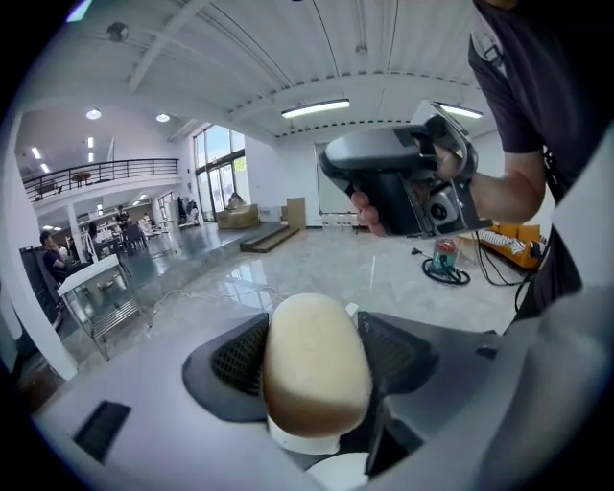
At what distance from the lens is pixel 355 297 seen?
4.620 feet

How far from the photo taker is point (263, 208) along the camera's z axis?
468.6 centimetres

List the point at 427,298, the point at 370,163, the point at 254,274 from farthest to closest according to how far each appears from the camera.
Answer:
the point at 254,274 → the point at 427,298 → the point at 370,163

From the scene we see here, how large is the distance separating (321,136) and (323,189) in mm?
1494

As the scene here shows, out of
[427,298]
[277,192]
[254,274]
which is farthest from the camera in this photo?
[277,192]

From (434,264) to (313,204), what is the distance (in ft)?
11.216

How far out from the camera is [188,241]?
3231mm

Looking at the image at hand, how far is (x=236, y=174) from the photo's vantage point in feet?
15.507

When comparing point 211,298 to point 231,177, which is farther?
point 231,177

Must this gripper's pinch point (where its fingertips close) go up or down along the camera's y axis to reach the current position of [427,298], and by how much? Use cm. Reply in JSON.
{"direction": "down", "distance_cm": 50.4}

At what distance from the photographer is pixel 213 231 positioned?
13.264ft

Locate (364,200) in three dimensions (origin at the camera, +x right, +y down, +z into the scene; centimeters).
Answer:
(5.3, -4.2, 13.2)

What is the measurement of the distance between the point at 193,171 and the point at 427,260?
8535 millimetres

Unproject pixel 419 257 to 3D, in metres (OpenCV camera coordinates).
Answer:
(1.762, 0.217, 1.975)

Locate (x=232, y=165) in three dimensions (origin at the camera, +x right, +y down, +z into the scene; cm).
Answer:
(-283.8, -292.8, 463.6)

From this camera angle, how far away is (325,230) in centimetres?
403.2

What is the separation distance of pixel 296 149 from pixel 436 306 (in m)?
4.561

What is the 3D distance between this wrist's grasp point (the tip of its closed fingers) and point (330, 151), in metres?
0.127

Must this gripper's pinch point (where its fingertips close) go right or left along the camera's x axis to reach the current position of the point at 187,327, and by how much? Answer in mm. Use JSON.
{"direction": "left", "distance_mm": 1231}

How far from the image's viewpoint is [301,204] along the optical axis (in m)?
4.267

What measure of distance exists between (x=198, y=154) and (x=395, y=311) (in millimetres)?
8222

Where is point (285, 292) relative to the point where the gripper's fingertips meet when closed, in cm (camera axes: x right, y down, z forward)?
(-28.2, 51.8, 151.2)

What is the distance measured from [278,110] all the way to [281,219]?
10.053 ft

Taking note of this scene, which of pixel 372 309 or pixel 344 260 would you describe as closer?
pixel 372 309

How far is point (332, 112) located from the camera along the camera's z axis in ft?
8.249

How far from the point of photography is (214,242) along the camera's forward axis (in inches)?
115.60

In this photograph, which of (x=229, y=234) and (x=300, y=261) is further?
(x=229, y=234)
